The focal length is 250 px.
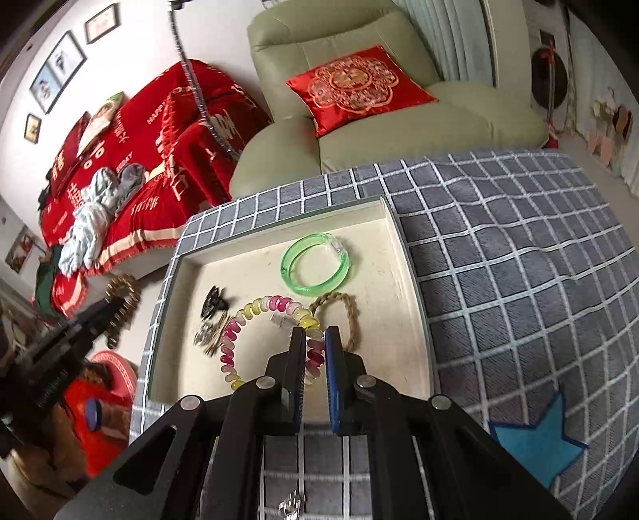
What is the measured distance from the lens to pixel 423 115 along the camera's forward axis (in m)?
0.529

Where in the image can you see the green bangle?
[316, 264]

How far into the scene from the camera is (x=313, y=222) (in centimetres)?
27.9

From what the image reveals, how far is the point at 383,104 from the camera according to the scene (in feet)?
1.944

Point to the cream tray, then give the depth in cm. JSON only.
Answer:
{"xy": [403, 256], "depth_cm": 20.6}

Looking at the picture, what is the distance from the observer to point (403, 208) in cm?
27.4

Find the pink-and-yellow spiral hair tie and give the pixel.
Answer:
(256, 316)

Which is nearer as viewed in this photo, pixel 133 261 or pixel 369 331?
pixel 369 331

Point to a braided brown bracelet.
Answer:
(344, 316)

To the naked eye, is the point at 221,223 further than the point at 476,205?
Yes

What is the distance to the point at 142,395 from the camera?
0.251 m

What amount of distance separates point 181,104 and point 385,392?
1.083m

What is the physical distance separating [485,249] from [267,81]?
107.8 cm

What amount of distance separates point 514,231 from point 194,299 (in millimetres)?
410

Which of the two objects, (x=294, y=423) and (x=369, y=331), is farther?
(x=369, y=331)

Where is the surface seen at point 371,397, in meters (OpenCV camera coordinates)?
(0.018, 0.039, 0.068)

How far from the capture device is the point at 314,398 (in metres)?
0.193

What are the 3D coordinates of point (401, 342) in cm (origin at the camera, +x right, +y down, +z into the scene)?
(7.6, 5.9, 19.5)

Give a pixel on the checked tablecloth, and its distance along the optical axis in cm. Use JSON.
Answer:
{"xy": [499, 256], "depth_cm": 19.8}

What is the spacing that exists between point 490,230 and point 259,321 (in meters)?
0.272

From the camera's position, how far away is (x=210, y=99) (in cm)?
93.3

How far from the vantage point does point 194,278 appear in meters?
0.331
